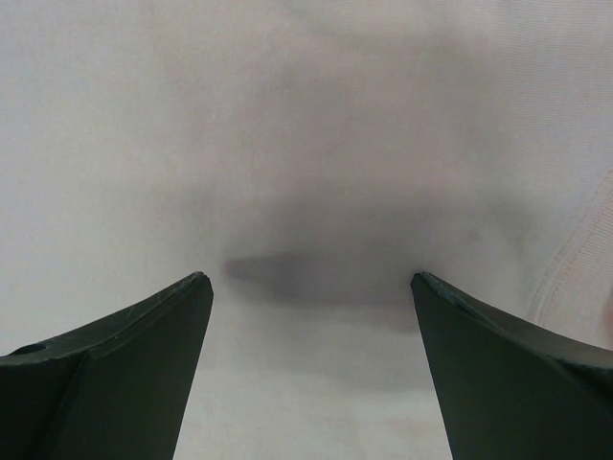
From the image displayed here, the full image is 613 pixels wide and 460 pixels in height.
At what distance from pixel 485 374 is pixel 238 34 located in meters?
0.126

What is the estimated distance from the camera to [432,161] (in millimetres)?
133

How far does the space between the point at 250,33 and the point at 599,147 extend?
123mm

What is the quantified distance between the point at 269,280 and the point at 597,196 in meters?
0.126

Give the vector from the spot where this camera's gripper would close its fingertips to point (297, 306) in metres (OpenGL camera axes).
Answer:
(-0.006, -0.013, -0.014)

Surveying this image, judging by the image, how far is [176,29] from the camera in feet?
0.419

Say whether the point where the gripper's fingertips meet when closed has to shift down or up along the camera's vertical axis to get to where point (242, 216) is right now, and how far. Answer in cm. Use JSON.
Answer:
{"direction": "up", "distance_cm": 2.6}

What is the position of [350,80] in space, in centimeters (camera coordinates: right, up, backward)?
(1.2, 5.3, -12.7)

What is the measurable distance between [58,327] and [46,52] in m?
0.128

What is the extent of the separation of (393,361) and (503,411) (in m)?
0.090

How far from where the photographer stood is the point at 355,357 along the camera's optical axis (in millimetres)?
170

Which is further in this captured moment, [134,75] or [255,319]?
[255,319]

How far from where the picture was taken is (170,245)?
16.1 cm

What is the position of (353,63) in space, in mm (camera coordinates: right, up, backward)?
(13, 57, -125)

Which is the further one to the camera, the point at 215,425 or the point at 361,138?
the point at 215,425

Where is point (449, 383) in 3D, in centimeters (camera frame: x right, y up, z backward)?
(4.1, -4.4, -11.2)

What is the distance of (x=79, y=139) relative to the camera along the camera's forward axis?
5.82 inches

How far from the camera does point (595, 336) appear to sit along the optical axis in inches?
5.95

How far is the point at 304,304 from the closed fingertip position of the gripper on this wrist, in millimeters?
18

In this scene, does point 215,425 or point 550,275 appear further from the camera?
point 215,425

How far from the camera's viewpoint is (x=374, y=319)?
6.35 inches

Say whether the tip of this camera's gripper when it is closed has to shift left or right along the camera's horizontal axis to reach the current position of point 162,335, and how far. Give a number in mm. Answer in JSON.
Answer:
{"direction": "left", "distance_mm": 40}

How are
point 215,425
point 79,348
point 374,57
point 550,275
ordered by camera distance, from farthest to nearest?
point 215,425, point 550,275, point 374,57, point 79,348

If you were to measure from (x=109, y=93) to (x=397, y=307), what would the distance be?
0.140 meters

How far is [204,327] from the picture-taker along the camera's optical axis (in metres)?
0.143

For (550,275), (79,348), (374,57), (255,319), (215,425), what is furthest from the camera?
(215,425)

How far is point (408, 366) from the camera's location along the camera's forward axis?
0.553ft
